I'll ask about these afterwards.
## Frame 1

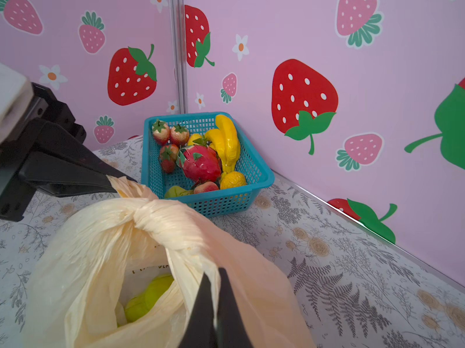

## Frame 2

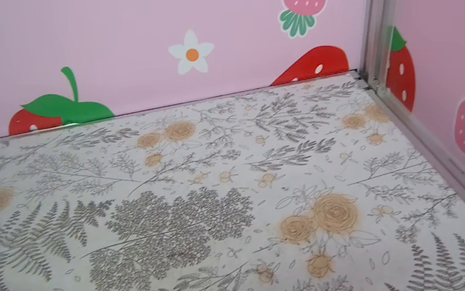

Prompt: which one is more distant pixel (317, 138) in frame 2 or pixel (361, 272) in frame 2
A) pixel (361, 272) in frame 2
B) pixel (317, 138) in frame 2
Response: B) pixel (317, 138) in frame 2

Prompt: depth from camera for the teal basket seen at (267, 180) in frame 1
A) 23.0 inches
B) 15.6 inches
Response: B) 15.6 inches

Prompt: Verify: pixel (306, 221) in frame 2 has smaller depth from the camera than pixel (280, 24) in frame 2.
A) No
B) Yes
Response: B) Yes

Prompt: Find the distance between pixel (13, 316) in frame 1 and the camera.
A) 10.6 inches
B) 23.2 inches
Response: A) 10.6 inches

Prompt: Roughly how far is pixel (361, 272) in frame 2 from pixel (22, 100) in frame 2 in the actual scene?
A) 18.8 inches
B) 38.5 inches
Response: A) 18.8 inches

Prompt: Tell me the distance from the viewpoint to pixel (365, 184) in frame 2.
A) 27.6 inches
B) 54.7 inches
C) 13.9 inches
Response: C) 13.9 inches

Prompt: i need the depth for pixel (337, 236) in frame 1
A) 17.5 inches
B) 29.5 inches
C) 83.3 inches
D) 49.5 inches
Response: A) 17.5 inches

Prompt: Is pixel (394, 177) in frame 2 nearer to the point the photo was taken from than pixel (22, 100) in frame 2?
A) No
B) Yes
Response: B) Yes

